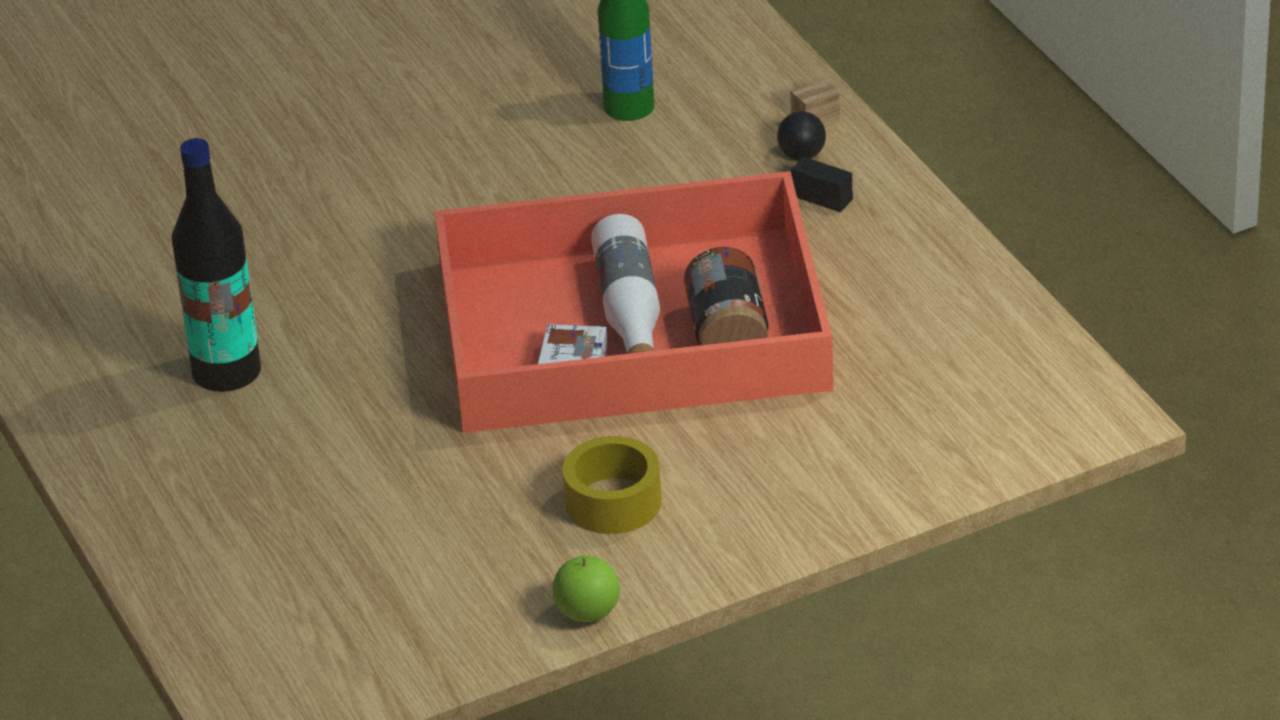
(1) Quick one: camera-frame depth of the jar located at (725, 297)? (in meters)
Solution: 4.35 m or so.
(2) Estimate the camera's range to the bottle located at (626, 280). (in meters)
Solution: Looks like 4.42 m.
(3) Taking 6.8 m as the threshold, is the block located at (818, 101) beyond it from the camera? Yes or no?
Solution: No
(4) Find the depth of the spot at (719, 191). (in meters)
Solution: Looks like 4.53 m.
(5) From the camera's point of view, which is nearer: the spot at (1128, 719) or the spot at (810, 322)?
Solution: Looks like the spot at (810, 322).
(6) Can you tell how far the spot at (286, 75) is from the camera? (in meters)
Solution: 4.87 m from the camera.
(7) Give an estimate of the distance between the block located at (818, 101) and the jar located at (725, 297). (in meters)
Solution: Roughly 0.43 m.
